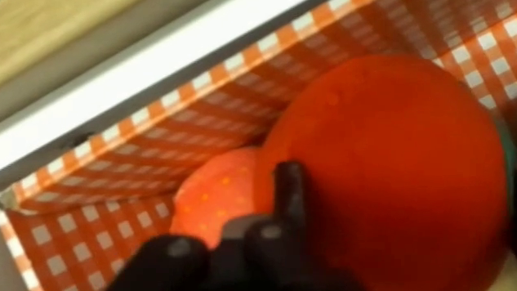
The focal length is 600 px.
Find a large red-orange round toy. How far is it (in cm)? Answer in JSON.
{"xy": [386, 131], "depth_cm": 15.1}
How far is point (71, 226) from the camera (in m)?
0.199
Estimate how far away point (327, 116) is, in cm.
15.7
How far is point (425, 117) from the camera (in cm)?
15.2
